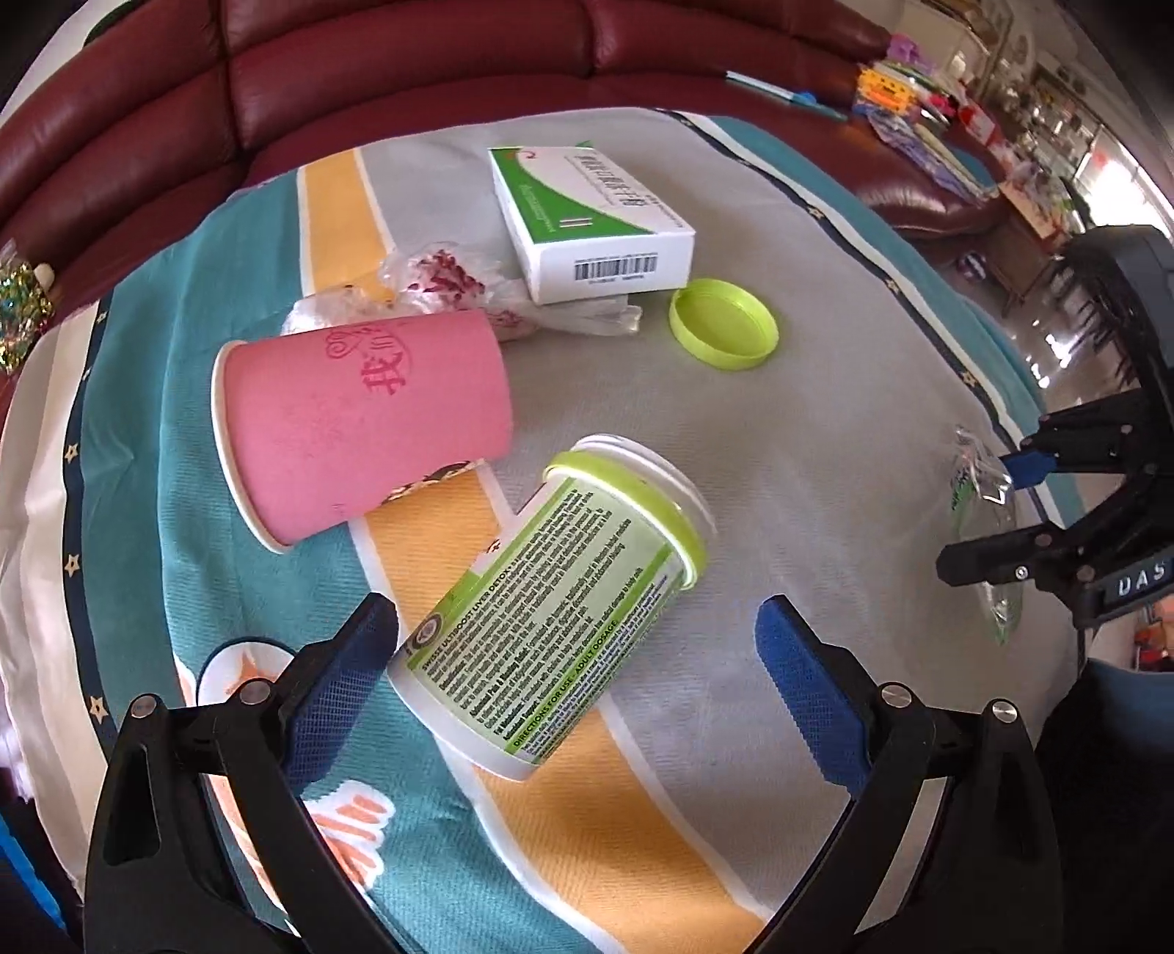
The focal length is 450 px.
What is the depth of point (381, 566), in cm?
14.6
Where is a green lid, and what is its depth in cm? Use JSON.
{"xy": [723, 323], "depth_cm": 21.2}
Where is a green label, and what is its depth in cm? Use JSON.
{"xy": [558, 608], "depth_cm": 9.8}
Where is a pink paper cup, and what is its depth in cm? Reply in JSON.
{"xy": [367, 418], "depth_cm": 11.1}
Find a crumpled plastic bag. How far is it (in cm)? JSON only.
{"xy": [455, 281], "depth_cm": 16.4}
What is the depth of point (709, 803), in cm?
11.9
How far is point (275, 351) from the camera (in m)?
0.105
